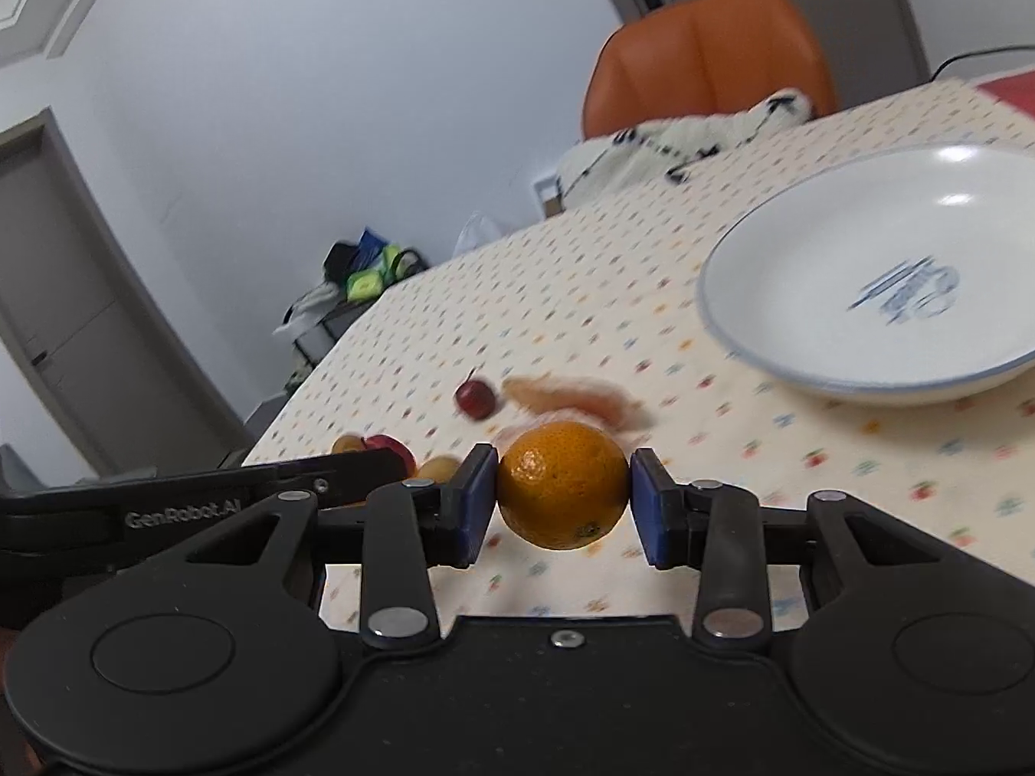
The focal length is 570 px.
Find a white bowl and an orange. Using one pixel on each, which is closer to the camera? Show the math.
White bowl: at (905, 276), depth ≈ 25.1 cm
Orange: at (561, 484), depth ≈ 12.2 cm
Compare the depths: 12.2 < 25.1
Closer: orange
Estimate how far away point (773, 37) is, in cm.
80.5
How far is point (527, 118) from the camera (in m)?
1.783
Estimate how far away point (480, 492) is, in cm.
11.3
